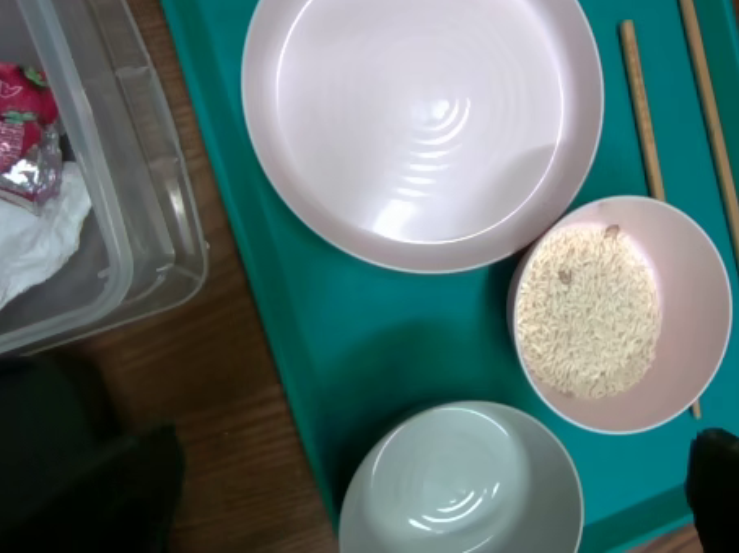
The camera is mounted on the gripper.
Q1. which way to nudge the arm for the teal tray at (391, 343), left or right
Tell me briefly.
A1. The answer is left.

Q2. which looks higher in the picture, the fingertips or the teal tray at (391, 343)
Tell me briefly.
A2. In the picture, the teal tray at (391, 343) appears higher than the fingertips.

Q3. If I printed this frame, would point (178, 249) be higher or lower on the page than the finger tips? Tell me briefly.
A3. In the frame, point (178, 249) appears higher than the finger tips.

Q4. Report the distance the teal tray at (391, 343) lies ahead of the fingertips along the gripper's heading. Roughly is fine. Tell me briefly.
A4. Approximately 0.17 m.

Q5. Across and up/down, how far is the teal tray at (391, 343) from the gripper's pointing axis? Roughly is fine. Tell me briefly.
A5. Move 0.02 m to the left and 0.10 m down.

